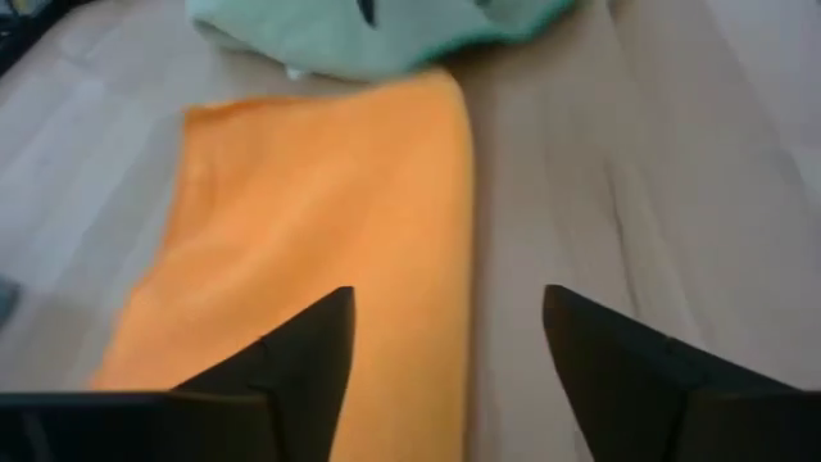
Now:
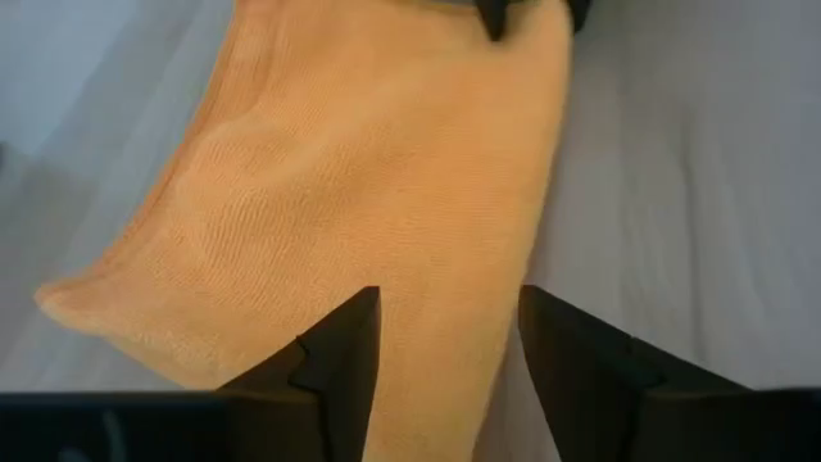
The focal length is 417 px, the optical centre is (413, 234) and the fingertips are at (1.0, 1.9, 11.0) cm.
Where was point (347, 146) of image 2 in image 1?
[286, 245]
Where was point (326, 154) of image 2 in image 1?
[270, 254]
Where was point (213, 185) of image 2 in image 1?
[182, 293]
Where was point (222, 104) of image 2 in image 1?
[182, 226]
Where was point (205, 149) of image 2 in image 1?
[173, 264]
